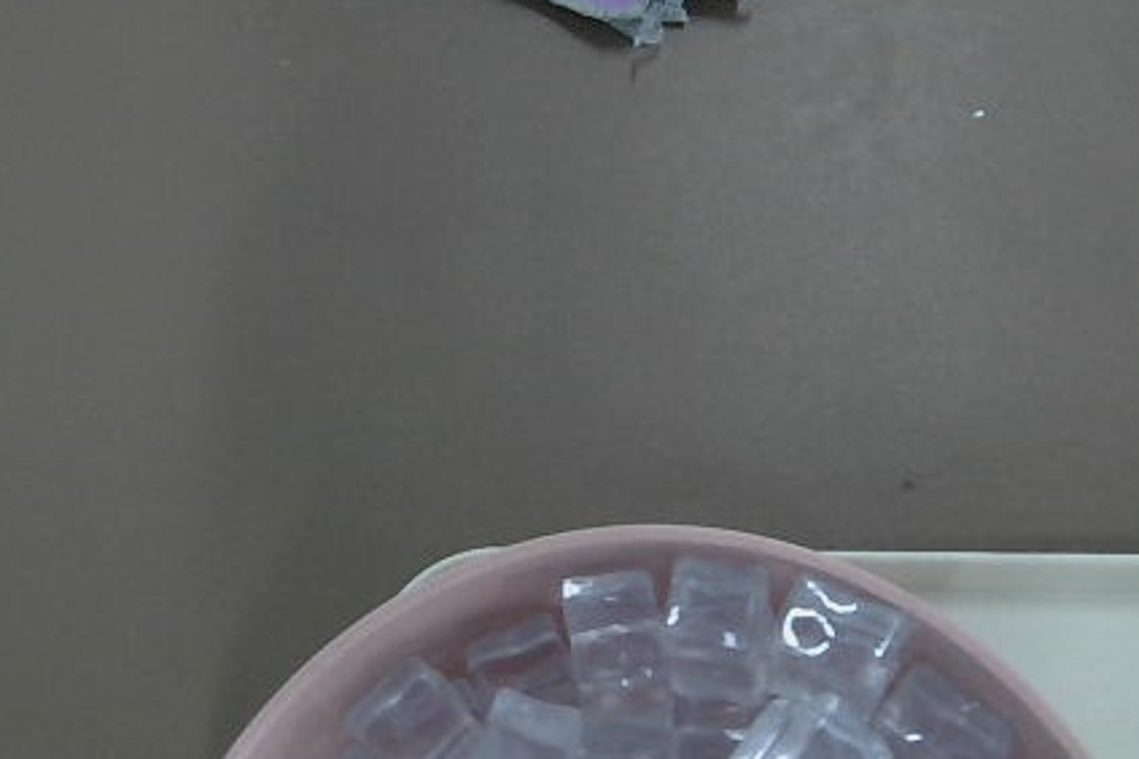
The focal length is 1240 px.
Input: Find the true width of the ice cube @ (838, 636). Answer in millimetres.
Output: 24mm, roughly.
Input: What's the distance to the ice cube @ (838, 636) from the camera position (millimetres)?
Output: I'd say 251mm.
